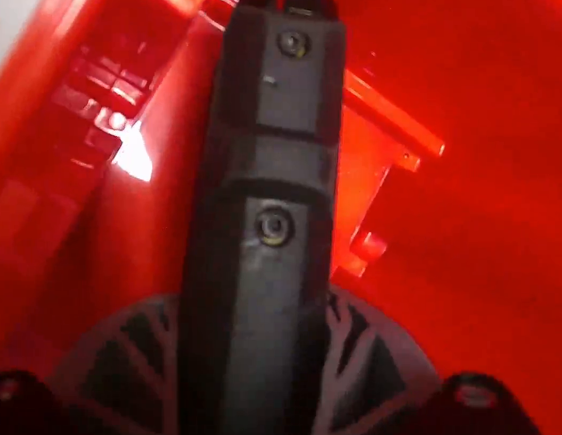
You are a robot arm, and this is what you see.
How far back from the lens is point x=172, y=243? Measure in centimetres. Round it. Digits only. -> 13
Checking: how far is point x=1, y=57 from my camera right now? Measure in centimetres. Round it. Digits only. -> 11
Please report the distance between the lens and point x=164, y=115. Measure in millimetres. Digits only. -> 123
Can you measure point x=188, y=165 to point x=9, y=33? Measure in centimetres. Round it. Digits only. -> 5
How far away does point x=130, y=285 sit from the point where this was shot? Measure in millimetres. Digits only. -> 128
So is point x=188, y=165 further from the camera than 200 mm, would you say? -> Nope
